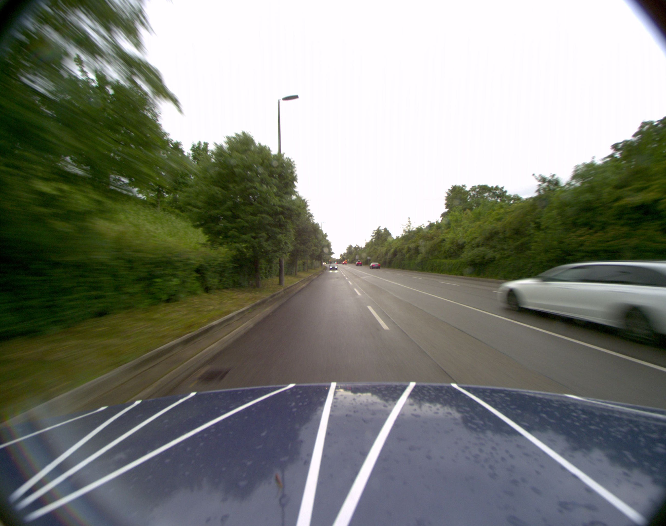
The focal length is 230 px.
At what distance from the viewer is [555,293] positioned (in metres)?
5.62

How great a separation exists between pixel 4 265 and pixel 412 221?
46.6m

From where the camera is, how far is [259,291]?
1085cm

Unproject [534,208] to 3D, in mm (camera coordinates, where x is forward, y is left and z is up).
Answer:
(15706, -13448, 3814)

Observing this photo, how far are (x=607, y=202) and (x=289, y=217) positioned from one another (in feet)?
47.8

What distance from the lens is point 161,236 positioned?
49.7ft

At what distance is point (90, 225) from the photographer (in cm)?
262

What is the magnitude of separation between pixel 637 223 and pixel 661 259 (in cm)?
247

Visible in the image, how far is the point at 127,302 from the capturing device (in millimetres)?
4812

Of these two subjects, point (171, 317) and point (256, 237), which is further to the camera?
point (256, 237)

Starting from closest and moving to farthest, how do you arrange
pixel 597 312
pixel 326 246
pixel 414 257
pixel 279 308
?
1. pixel 597 312
2. pixel 279 308
3. pixel 414 257
4. pixel 326 246

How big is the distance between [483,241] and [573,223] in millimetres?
5535

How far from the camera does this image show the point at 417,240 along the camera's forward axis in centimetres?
3566

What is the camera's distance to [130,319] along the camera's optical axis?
16.0ft

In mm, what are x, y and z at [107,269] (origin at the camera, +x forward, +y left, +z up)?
(4251, 4126, -73)

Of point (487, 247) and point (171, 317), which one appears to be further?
point (487, 247)

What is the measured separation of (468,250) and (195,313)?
20.5 metres

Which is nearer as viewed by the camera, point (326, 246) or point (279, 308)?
point (279, 308)

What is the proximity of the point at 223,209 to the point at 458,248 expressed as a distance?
22245mm

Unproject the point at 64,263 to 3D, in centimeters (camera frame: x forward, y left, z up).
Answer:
(228, 264, 2)

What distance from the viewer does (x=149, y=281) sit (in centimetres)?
537

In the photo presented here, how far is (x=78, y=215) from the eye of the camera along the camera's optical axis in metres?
2.53

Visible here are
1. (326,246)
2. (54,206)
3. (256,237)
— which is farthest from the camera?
(326,246)
